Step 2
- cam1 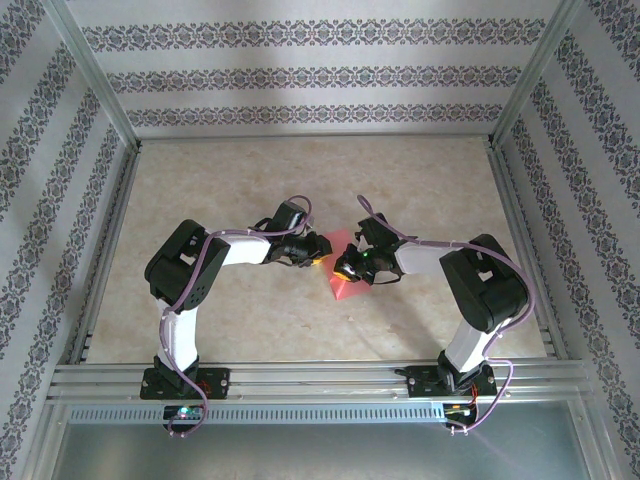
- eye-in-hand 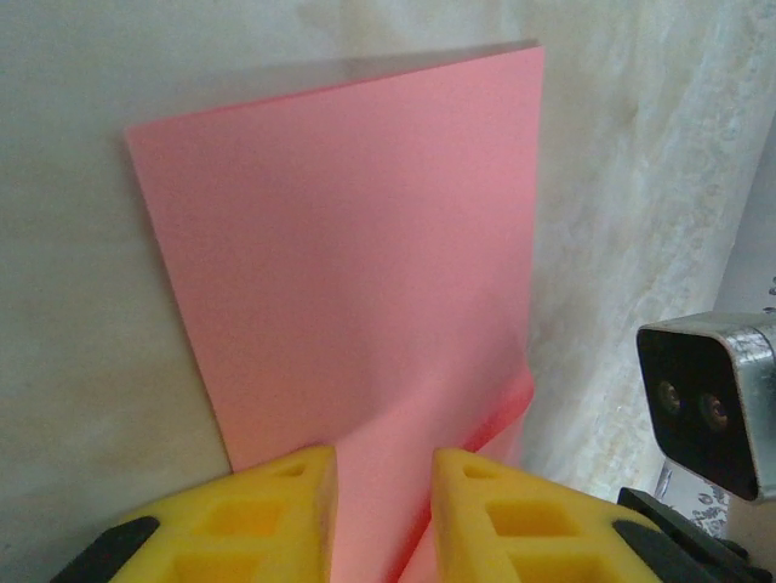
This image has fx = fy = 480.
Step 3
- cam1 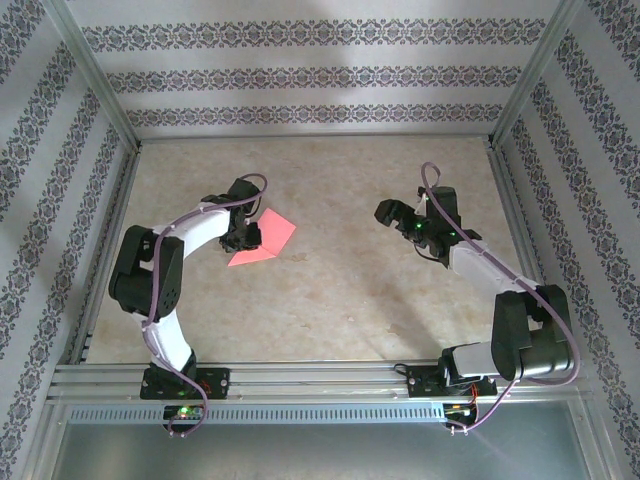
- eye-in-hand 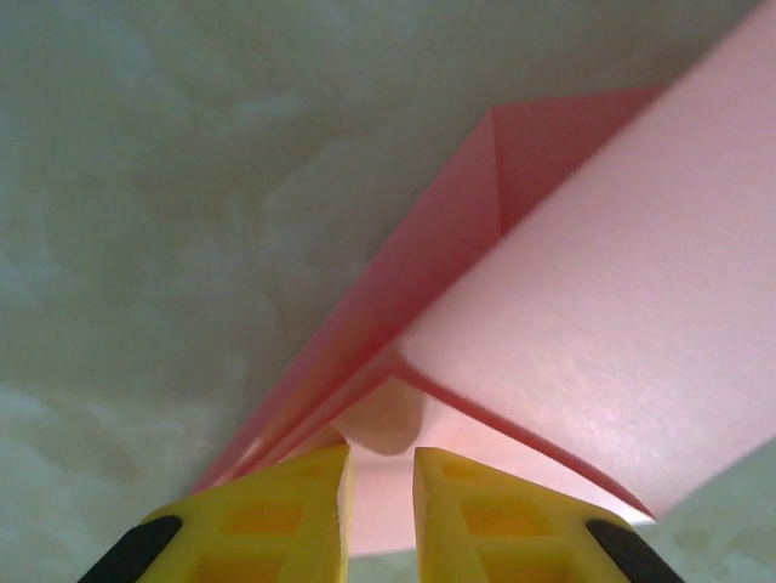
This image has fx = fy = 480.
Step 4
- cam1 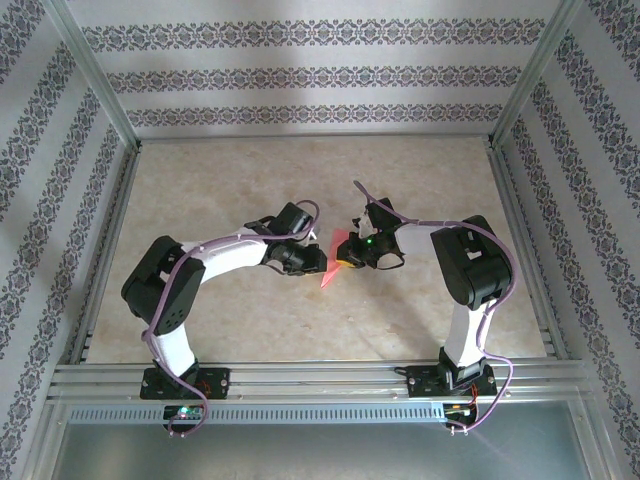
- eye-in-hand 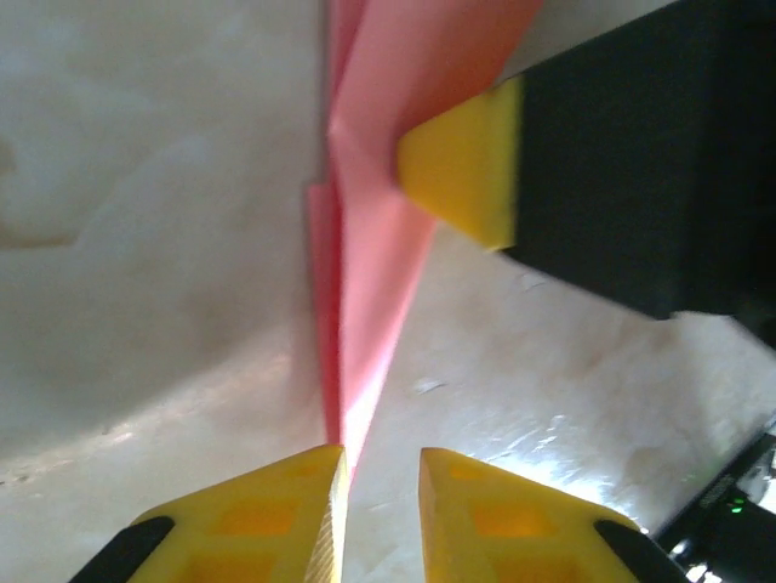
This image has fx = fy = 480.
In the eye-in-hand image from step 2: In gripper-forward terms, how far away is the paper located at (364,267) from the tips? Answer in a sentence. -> The forward offset of the paper located at (364,267) from the gripper's fingertips along the tool axis is 1 cm.
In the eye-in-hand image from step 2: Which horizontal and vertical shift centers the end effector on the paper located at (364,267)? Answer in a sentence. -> You point straight at the paper located at (364,267) after moving 0 cm to the left and 4 cm up.
